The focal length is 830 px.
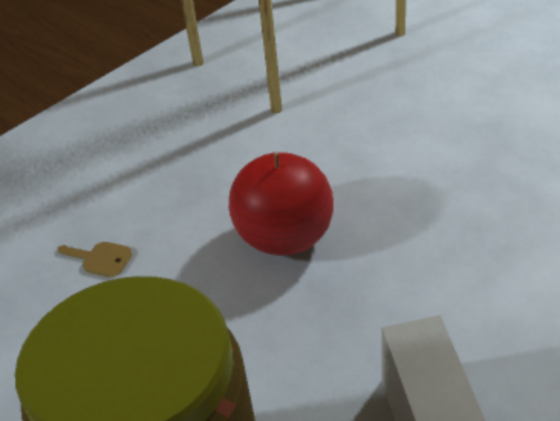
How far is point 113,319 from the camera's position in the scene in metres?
0.332

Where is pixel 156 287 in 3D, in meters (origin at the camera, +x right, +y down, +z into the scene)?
(-0.049, 0.031, 0.343)

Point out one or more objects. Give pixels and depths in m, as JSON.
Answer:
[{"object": "key", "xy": [101, 257], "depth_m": 0.526}, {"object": "block", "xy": [436, 415], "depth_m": 0.373}]

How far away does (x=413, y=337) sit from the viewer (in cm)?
40.6

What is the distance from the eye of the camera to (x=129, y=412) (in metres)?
0.300

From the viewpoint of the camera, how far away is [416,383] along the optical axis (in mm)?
386

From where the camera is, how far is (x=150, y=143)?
0.609 meters

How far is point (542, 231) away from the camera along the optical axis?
0.516 m

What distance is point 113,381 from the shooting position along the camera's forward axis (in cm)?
31.1

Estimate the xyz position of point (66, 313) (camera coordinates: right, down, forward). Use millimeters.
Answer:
(-82, 41, 337)

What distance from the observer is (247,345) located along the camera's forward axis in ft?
1.547

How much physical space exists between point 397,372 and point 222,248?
17.0 cm
